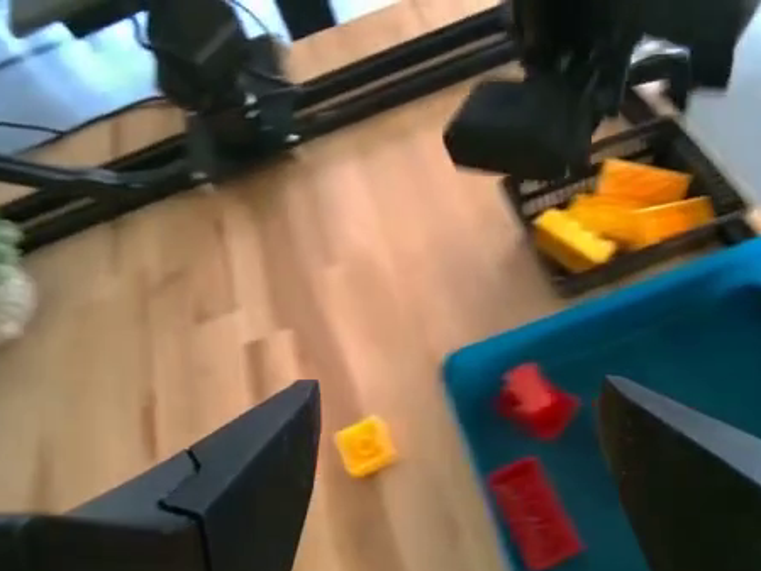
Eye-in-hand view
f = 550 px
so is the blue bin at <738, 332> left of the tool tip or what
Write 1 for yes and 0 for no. 0
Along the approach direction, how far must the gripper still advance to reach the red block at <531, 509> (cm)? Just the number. 19.7
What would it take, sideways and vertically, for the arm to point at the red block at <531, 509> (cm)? right by 6.9, down by 19.6
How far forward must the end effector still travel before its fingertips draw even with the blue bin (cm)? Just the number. 28.1
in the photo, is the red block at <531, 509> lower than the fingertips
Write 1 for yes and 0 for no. 1
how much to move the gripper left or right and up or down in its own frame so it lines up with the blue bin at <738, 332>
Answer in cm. right by 23.4, down by 10.5
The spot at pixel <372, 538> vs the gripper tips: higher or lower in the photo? lower
